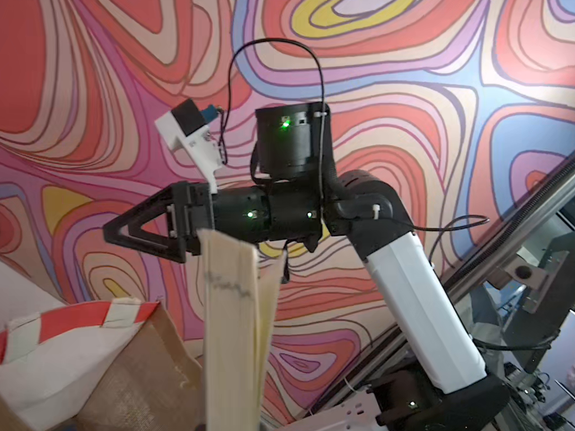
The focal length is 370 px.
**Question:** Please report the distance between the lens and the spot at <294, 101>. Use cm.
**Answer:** 64.8 cm

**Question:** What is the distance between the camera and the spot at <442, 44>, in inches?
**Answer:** 25.8 in

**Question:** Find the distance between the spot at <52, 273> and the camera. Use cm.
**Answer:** 69.4 cm

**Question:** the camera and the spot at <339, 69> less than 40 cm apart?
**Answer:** No

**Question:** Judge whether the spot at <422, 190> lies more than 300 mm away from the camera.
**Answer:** Yes

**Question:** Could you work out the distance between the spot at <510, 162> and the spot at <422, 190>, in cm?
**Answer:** 15.1 cm

